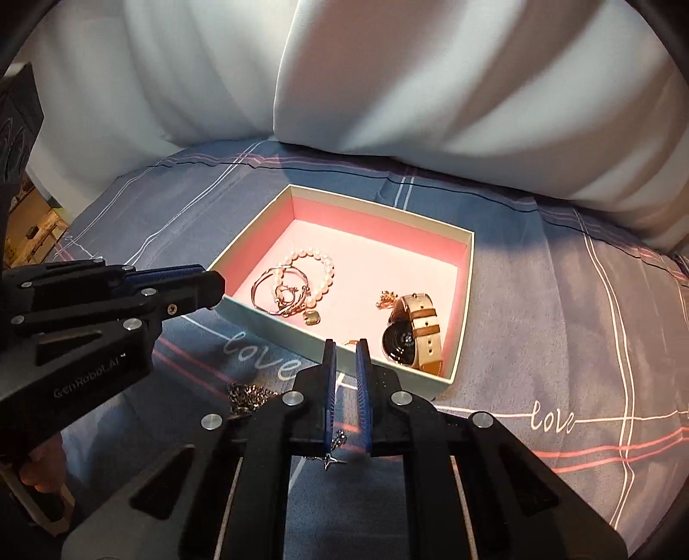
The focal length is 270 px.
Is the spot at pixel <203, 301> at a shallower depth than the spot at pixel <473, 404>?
Yes.
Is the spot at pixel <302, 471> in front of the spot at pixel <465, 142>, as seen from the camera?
Yes.
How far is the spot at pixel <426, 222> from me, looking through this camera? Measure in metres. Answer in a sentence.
I'd estimate 0.240m.
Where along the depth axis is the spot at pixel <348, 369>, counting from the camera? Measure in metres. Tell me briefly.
Close to 0.186m.
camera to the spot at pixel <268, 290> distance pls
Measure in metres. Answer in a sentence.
I'd say 0.243m.
